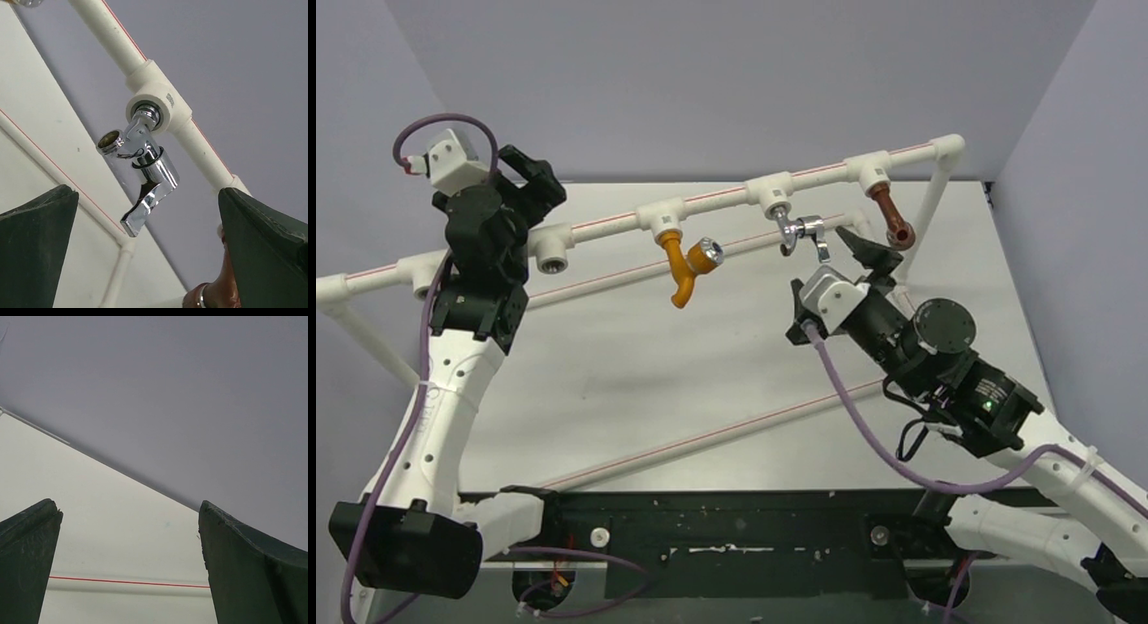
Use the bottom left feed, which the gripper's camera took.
How far is it from the fingertips to the striped pipe @ (130, 582)?
[A] 411 millimeters
[B] 220 millimeters
Answer: A
